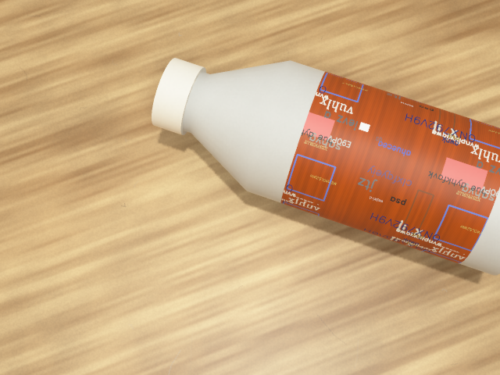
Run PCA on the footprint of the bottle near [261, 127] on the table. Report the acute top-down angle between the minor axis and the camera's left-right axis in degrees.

70

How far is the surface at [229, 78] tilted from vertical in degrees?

51

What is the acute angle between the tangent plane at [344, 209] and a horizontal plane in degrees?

68

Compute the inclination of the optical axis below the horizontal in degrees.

75

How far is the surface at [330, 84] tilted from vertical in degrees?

54

